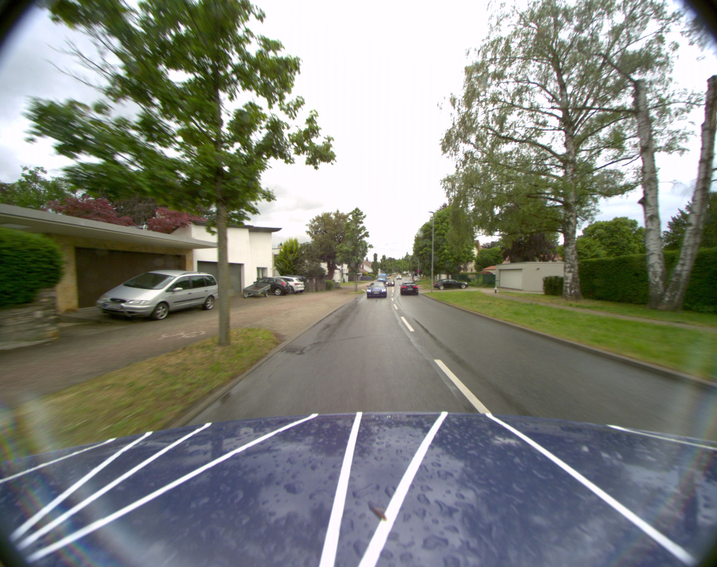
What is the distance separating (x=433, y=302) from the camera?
18610mm

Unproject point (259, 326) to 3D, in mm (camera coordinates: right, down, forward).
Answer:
(-3556, 1417, 8928)

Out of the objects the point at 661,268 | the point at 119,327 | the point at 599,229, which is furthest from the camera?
the point at 599,229

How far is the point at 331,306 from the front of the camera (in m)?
16.0

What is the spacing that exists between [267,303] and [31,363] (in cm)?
1136

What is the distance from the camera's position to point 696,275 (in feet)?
35.0

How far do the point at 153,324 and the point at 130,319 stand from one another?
0.75 metres

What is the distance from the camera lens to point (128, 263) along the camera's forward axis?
10.8 m

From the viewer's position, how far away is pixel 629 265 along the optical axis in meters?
13.6

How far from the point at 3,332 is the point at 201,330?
3.67m

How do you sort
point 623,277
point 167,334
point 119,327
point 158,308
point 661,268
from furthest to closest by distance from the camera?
point 623,277
point 661,268
point 158,308
point 119,327
point 167,334

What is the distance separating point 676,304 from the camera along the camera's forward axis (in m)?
9.58

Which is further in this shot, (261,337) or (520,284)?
(520,284)

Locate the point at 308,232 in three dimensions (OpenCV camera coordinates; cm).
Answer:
(-824, -863, 4049)

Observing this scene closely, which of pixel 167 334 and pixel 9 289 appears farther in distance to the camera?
pixel 167 334

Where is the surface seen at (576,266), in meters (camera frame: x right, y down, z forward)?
(12.64, -1.17, 14.68)

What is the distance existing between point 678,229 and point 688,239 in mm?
51104

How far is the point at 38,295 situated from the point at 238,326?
4.44 meters

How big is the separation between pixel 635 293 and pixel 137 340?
2151 cm

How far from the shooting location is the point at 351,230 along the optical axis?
3102 cm

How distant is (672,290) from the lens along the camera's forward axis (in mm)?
9567

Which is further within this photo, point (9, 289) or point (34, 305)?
point (34, 305)

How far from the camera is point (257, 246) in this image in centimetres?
2572
